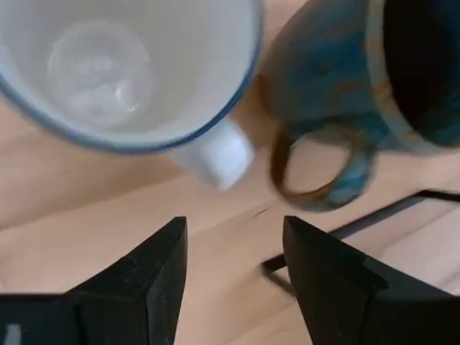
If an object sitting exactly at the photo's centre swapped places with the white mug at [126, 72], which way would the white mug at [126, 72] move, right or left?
right
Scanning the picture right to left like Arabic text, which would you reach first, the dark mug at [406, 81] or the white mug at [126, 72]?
the dark mug
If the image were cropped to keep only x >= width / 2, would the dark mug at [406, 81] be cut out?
no
